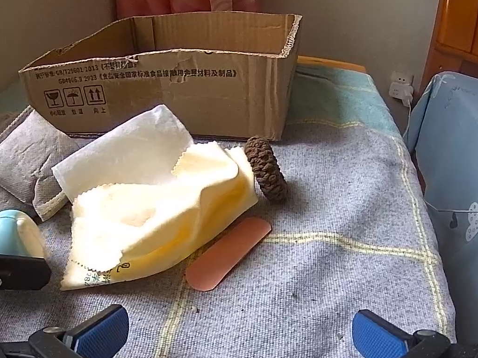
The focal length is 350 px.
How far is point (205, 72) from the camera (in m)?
0.24
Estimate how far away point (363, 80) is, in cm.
41.6
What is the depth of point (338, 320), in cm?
17.1
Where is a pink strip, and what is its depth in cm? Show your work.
Position in the image: (229, 253)
Opposite edges: (215, 240), (238, 264)
Span in pixels = √((238 - 215)² + (264 - 240)²) = 33 px
Actual span ≈ 2.0 cm
Depth = focal length × actual span / span in pixels = 350 × 2.0 / 33 = 21.2 cm
